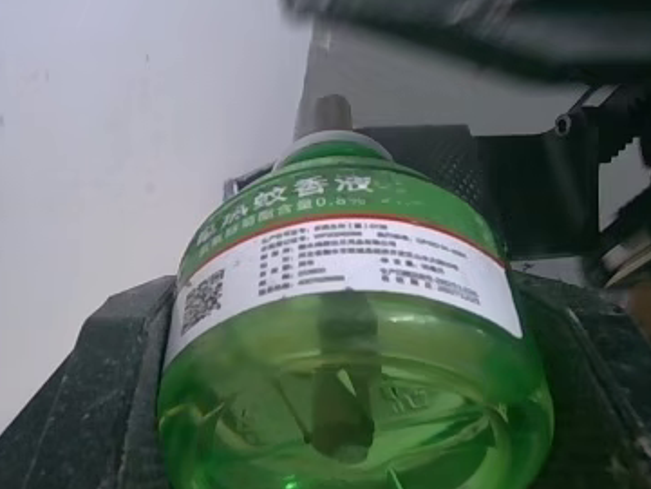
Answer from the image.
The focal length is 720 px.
- I'm wondering how far the green liquid bottle at <353, 354> is from the point at <386, 410>. I need it in cm. A rough figure will do.
- Approximately 1 centimeter.
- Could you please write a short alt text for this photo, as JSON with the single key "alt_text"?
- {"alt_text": "A rounded green bottle with a white printed label, seen close up between dark gripper parts against a pale background."}
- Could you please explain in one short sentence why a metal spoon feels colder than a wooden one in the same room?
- Metal conducts heat away from your hand faster than wood does.
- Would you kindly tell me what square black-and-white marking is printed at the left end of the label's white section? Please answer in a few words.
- A QR code
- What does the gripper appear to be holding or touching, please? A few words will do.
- A labelled bottle of green liquid
